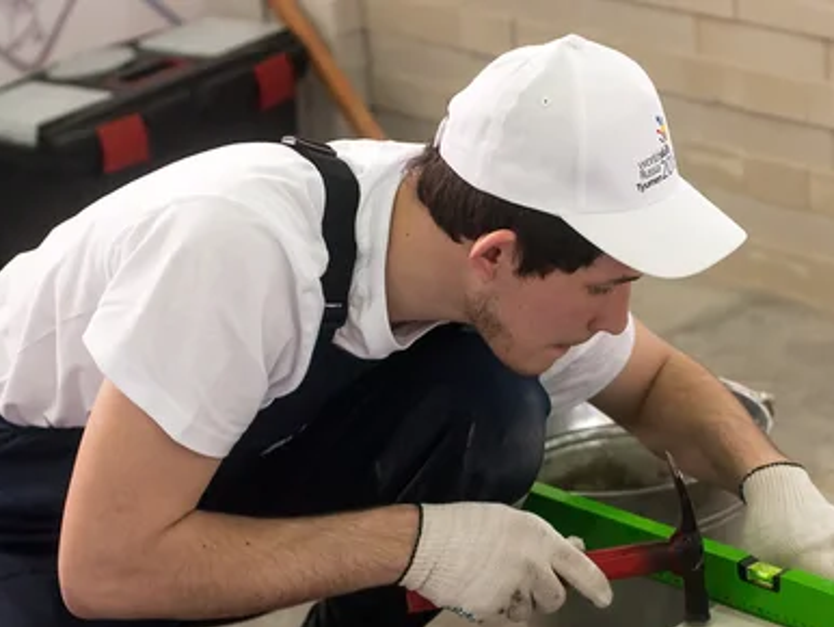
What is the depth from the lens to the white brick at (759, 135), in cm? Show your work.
Opposite edges: (670, 127), (833, 135)
Real span across the view ≈ 35.5 cm
Span in pixels = √((833 - 670)² + (135 - 127)²) = 163 px
Focal length ≈ 2100 px
Distance from the camera = focal length · real span / span in pixels = 2100 · 35.5 / 163 = 457.4 cm
